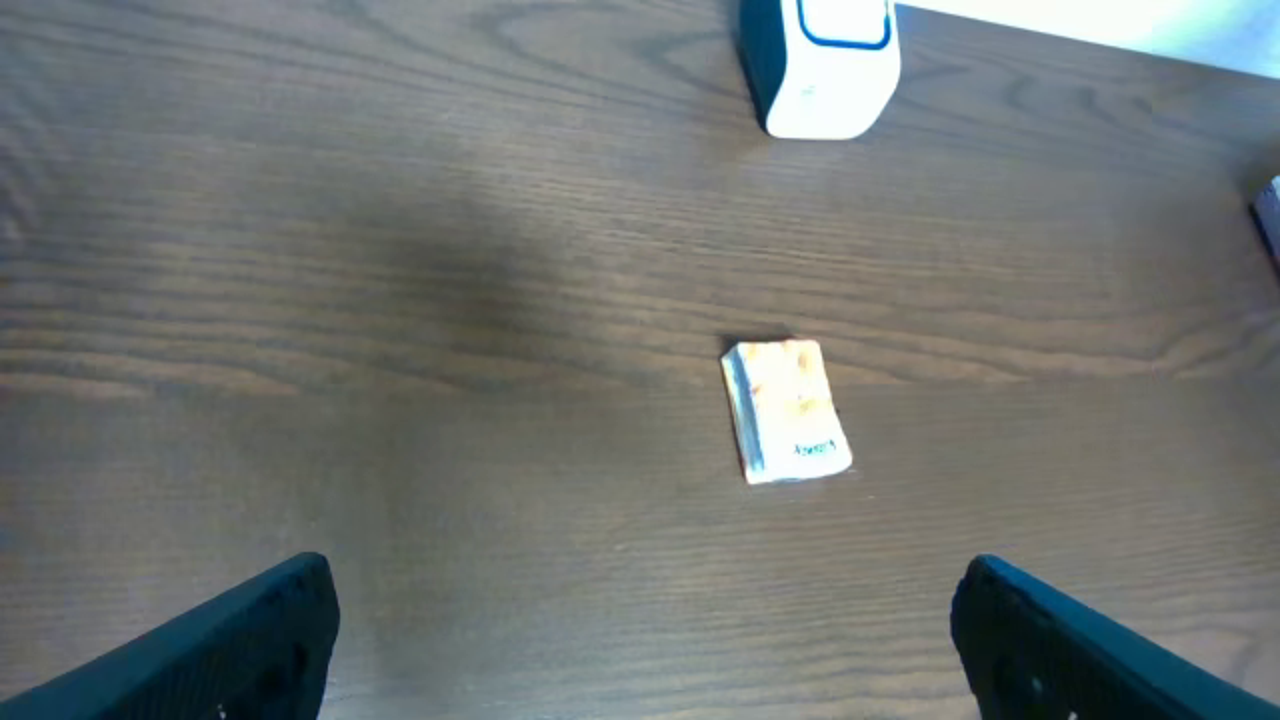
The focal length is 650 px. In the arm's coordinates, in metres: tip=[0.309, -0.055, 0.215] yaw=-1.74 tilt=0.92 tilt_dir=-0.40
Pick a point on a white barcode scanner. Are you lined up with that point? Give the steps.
White barcode scanner: pixel (821, 43)
Where the gripper would land, going straight down: (494, 634)
Gap right in the picture ≈ 0.156 m
Gap up in the picture ≈ 0.343 m
Picture right, in the arm's axes = (cos(yaw), sin(yaw)) = (cos(-1.74), sin(-1.74)) = (-0.168, -0.986)
Picture up, in the arm's axes = (-sin(yaw), cos(yaw)) = (0.986, -0.168)
Move = gap right × picture right + gap up × picture up = 0.156 × (-0.168, -0.986) + 0.343 × (0.986, -0.168) = (0.312, -0.211) m
Target = tip + move = (0.309, -0.055) + (0.312, -0.211) = (0.621, -0.266) m
Length of the move = √(0.312² + (-0.211)²) = 0.377 m
Lined up (within 0.02 m)? 0.377 ≥ 0.02, so no
